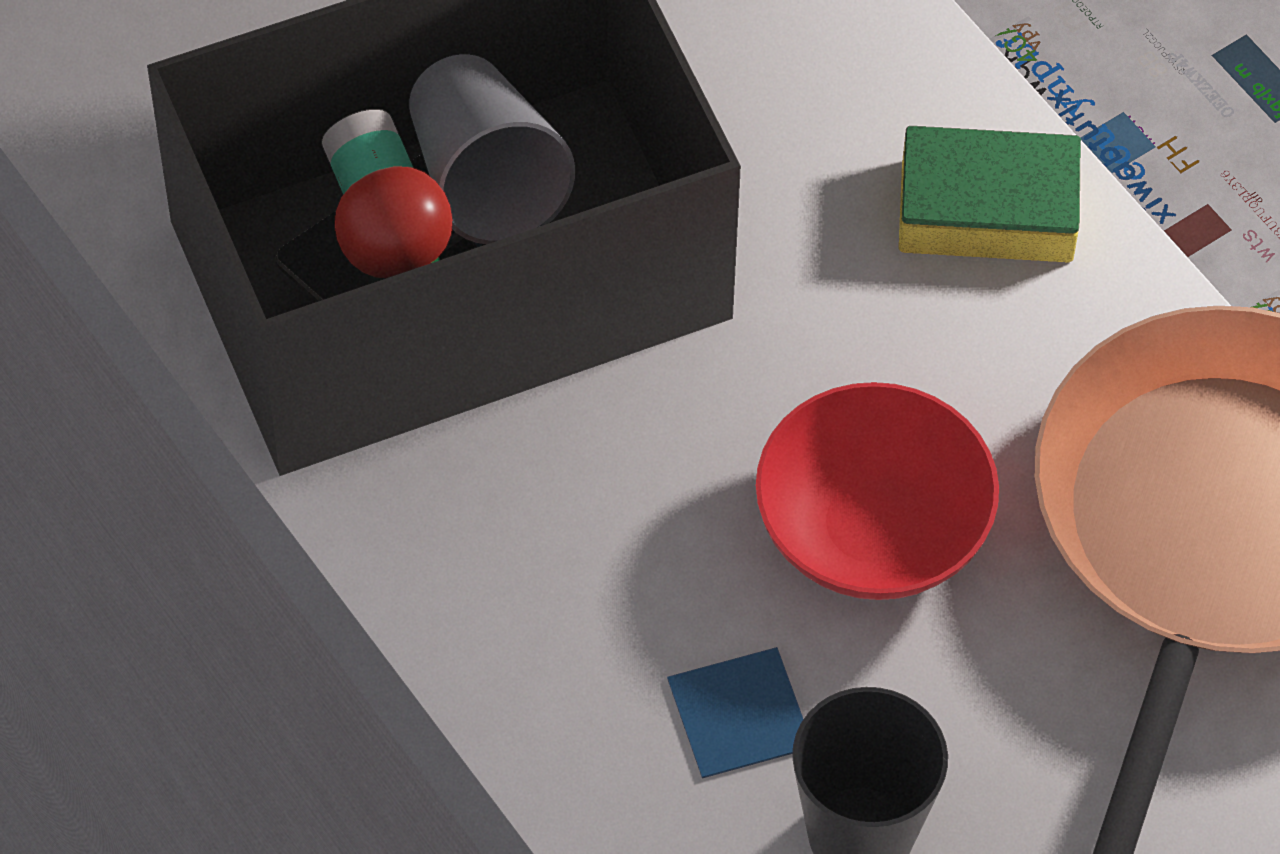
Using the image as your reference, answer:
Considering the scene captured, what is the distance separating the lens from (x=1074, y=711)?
2.566 metres

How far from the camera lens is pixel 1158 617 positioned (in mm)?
2594

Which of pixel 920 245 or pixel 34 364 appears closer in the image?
pixel 34 364

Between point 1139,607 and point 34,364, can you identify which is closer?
point 34,364

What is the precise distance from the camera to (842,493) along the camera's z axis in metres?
2.636

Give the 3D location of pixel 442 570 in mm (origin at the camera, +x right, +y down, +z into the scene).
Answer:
(-119, 86, 2611)

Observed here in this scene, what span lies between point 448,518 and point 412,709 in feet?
1.885

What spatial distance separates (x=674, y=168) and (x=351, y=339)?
0.267 m

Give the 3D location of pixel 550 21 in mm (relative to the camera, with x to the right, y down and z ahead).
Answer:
(-56, -253, 2711)

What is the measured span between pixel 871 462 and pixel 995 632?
0.441 feet

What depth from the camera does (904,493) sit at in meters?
2.636

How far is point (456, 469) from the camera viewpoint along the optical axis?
2.646 metres

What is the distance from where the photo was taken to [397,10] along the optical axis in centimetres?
263.7

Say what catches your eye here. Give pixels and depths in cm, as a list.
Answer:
- bowl (877, 490): 263.7 cm

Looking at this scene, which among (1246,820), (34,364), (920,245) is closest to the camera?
(34,364)

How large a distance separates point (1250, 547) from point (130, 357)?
78.1cm

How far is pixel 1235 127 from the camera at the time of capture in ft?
12.641

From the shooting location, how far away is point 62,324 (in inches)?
87.14
